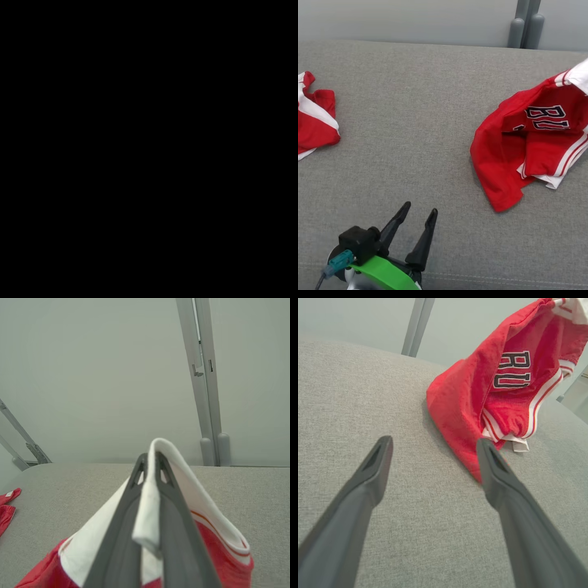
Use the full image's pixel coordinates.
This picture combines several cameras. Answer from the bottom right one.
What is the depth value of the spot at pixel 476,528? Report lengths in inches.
The distance from the camera to the spot at pixel 476,528 is 8.2 in.
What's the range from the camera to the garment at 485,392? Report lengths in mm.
In this image, the depth of the garment at 485,392 is roughly 237 mm.
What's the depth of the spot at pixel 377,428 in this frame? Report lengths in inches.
The depth of the spot at pixel 377,428 is 9.1 in.
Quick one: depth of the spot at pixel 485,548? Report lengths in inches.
The range from the camera to the spot at pixel 485,548 is 8.0 in.
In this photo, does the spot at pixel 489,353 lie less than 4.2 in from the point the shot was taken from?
nope
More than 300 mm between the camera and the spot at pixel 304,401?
nope
